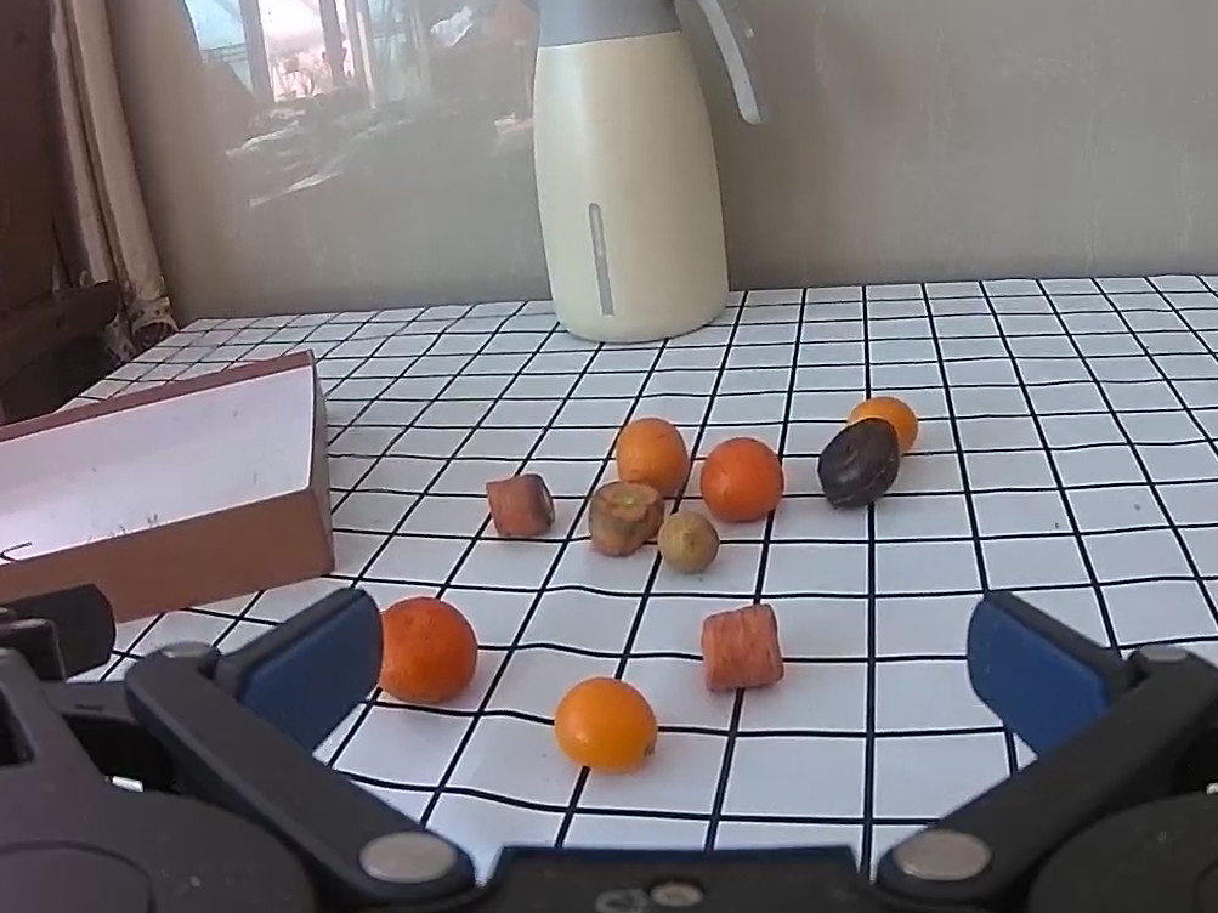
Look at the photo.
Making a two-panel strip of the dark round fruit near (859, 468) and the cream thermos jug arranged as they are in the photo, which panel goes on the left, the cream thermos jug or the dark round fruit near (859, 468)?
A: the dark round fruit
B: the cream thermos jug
B
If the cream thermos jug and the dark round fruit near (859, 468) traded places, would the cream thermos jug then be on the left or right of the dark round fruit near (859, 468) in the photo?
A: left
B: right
B
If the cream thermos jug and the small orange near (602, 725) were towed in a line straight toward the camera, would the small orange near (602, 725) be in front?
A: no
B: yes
B
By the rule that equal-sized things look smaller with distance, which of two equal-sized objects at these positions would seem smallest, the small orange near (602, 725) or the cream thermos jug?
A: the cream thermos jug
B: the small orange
A
